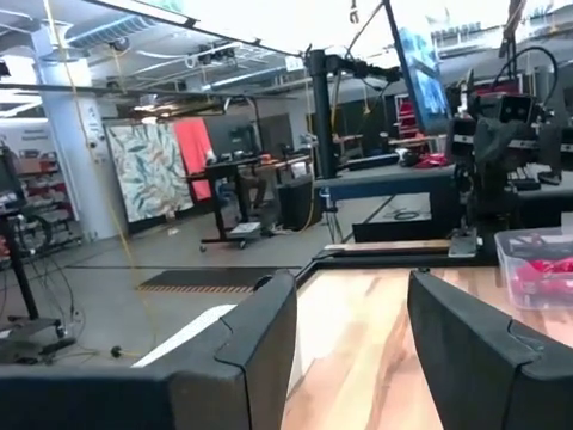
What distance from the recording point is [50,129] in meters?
5.443

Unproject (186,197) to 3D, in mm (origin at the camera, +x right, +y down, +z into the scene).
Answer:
(-1365, -238, 5490)

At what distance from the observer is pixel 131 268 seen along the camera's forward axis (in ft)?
15.138

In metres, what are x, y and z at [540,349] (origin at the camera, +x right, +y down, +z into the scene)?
(0.042, 0.022, 0.059)

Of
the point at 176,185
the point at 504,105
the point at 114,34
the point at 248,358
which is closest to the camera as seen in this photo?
the point at 248,358

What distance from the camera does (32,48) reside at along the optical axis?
4.865m

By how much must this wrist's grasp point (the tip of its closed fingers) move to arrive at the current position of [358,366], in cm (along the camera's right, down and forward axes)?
(7.1, 16.9, 36.7)

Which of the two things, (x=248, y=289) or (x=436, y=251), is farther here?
(x=248, y=289)

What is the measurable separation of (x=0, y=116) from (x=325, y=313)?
5837 millimetres

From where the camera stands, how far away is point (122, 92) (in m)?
5.516

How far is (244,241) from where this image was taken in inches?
196.28

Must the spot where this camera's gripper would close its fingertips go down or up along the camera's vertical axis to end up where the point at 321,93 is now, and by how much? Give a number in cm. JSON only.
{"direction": "up", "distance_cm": 38.0}

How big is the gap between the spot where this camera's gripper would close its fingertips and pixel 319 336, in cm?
48.8

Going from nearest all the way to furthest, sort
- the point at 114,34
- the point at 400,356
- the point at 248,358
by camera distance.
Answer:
the point at 248,358 < the point at 400,356 < the point at 114,34

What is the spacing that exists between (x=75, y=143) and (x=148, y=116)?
3.367 feet

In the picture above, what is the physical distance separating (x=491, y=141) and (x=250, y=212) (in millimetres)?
4995

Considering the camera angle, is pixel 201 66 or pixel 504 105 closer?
pixel 504 105

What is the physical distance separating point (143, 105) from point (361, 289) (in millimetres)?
5678

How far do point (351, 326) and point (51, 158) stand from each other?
19.721 ft

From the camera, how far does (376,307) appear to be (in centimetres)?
62.3

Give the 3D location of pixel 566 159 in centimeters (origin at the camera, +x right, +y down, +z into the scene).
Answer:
(39.3, -7.8, 50.9)

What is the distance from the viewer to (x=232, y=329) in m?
0.072

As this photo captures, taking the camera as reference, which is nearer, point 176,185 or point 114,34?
point 114,34

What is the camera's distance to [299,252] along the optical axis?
408.9cm

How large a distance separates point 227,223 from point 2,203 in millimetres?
2944

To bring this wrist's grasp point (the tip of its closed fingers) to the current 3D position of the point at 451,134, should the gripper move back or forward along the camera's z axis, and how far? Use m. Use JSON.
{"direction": "forward", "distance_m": 0.437}

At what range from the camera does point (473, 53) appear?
13.728ft
